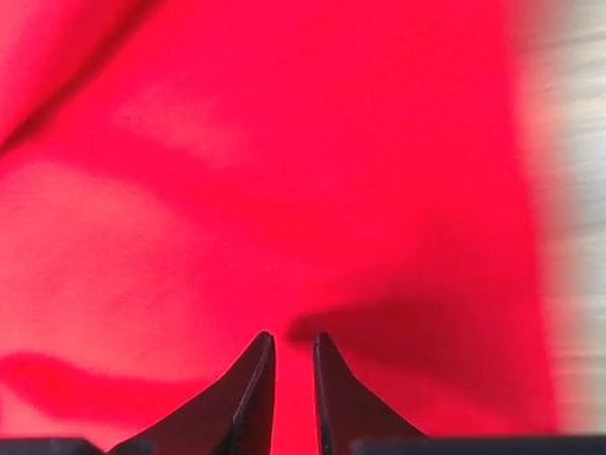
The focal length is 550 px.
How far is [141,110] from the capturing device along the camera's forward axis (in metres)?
0.15

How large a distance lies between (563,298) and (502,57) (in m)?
0.06

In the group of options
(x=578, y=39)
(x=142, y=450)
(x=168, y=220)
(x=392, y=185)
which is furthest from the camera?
(x=168, y=220)

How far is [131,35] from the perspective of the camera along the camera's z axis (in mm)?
147

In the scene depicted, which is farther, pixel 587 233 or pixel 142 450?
pixel 587 233

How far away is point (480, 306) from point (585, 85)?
0.06 metres

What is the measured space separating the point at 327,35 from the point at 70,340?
0.14m

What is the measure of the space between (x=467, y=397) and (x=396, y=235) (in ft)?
0.17

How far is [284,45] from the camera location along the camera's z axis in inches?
5.28

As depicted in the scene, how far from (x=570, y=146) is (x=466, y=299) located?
0.04 metres

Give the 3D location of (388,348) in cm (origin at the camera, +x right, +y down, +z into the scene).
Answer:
(2.4, 3.4, 15.0)

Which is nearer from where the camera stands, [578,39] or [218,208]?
[578,39]

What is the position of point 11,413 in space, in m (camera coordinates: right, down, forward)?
(-0.115, 0.073, 0.210)

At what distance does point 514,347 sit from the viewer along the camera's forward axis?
0.14m

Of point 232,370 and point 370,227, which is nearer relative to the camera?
point 232,370

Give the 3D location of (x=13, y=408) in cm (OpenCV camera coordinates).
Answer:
(-11.4, 7.1, 21.0)

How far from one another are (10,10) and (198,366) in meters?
0.12

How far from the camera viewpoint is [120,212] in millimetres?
168

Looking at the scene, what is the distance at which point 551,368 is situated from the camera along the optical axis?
13.5 centimetres

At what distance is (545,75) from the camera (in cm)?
11.7

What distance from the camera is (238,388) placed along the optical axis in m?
0.10

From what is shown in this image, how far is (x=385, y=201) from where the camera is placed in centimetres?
13.6

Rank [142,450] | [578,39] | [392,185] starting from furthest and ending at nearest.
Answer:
[392,185] → [578,39] → [142,450]
